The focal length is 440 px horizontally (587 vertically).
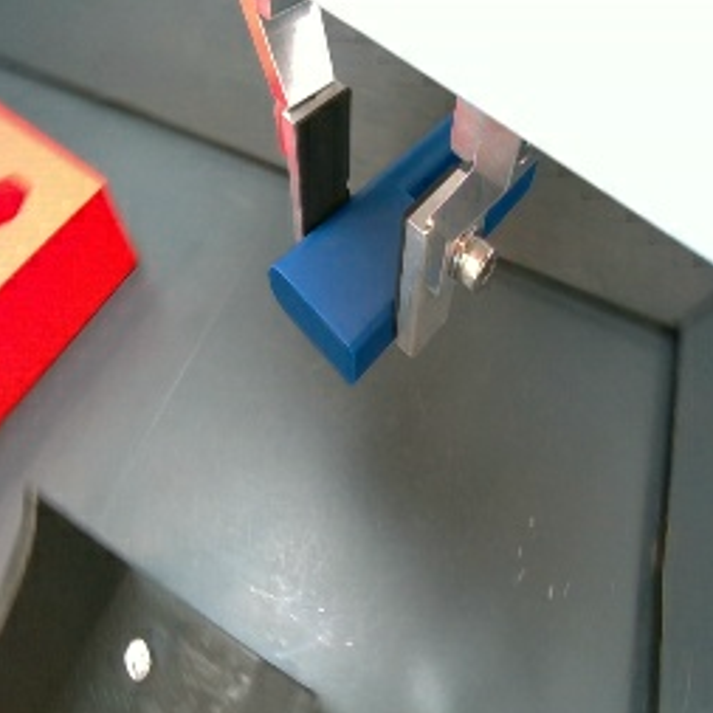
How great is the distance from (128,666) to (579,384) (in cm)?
24.0

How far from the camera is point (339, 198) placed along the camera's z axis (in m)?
0.147

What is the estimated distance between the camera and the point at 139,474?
224 mm

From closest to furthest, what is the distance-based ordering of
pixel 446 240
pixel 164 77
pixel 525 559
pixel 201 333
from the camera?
1. pixel 446 240
2. pixel 525 559
3. pixel 201 333
4. pixel 164 77

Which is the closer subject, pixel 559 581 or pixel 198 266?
pixel 559 581

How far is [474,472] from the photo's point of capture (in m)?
0.222

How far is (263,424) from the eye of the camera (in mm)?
235

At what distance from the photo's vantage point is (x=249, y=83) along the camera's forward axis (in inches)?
12.07

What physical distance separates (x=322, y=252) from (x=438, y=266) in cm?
4.2

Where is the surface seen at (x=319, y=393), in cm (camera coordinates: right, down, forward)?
(-2.0, 1.5, 24.3)

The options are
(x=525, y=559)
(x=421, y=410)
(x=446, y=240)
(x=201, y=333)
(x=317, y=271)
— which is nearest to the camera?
(x=446, y=240)

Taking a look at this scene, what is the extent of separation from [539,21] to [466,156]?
0.158ft

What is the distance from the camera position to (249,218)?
0.300 m

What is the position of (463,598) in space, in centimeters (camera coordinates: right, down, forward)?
(4.8, 8.2, 19.7)

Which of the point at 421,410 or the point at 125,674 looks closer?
the point at 125,674

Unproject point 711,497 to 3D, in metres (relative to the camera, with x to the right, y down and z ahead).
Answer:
(0.155, 0.046, 0.193)

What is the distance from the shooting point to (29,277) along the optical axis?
0.225m

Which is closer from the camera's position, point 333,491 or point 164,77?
point 333,491

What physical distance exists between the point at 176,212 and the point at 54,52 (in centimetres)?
18.2

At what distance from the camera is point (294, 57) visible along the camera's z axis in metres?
0.120

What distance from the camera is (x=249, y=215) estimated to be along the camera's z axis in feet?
0.987

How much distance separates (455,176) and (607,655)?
17.2 centimetres

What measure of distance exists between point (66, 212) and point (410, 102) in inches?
8.03
